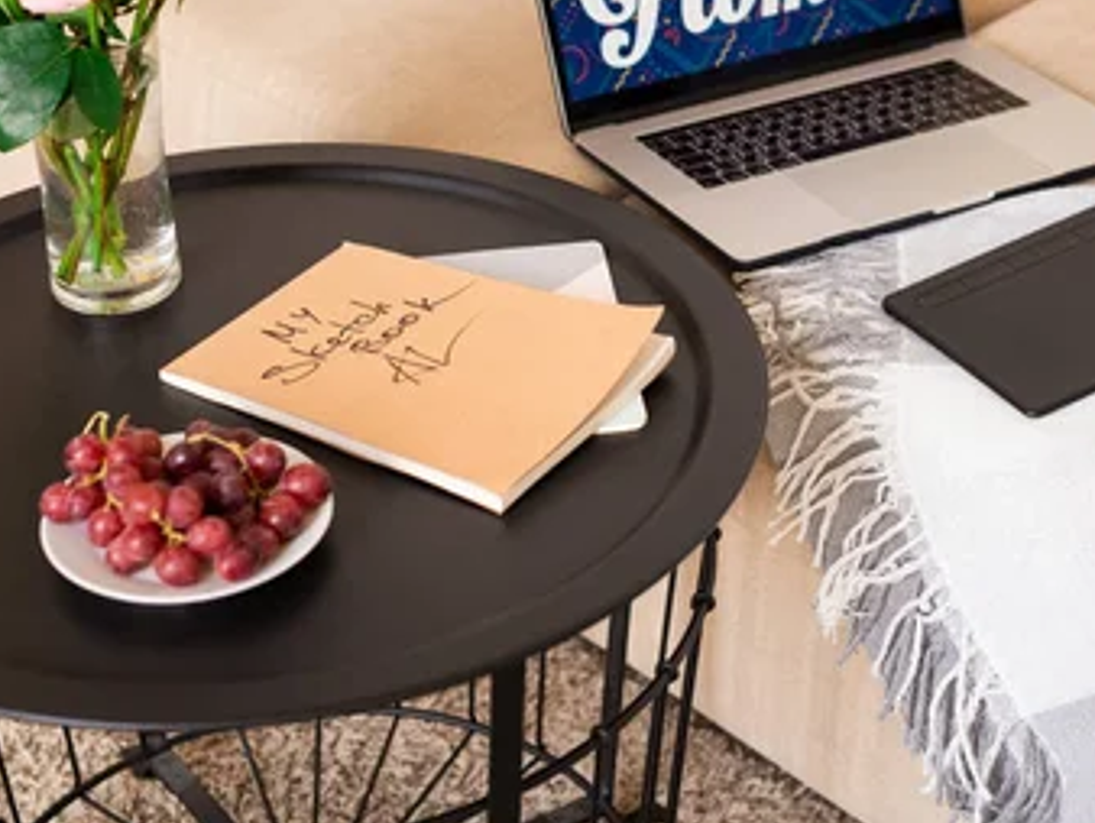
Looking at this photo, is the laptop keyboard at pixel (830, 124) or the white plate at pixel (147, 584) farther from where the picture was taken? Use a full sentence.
From the camera's viewpoint, the farther of the laptop keyboard at pixel (830, 124) and the white plate at pixel (147, 584) is the laptop keyboard.
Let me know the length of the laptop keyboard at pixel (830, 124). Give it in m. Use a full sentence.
At its longest, the laptop keyboard at pixel (830, 124) measures roughly 0.25 m.
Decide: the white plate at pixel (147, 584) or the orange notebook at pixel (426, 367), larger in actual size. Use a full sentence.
Regardless of how they appear in the image, the bigger of the white plate at pixel (147, 584) and the orange notebook at pixel (426, 367) is the orange notebook.
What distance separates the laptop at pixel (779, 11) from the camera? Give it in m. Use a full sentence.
Seen from the camera, the laptop at pixel (779, 11) lies at a depth of 2.33 m.
